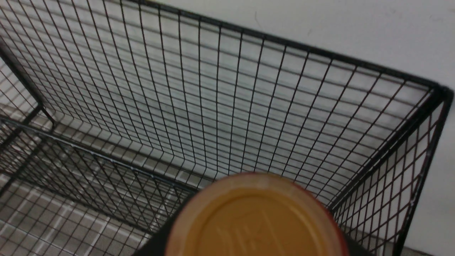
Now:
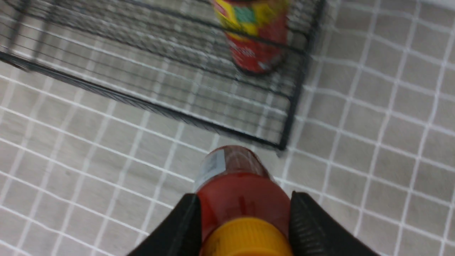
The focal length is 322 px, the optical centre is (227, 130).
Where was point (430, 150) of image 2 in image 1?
out of view
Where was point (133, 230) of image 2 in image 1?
out of view
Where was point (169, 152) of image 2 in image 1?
out of view
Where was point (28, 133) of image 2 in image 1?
out of view
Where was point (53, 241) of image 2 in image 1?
out of view
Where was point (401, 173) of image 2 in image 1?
out of view
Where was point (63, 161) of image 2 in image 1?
out of view
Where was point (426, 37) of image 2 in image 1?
out of view
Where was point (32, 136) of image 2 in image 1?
out of view
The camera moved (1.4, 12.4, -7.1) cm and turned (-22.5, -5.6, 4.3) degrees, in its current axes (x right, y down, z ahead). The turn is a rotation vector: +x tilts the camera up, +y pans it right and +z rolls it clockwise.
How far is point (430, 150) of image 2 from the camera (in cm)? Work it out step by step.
Same point in image 1: out of view, so can't triangulate
Estimated depth ≈ 41.6 cm
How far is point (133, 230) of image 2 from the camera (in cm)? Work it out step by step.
Same point in image 1: out of view, so can't triangulate
Estimated depth ≈ 41.4 cm
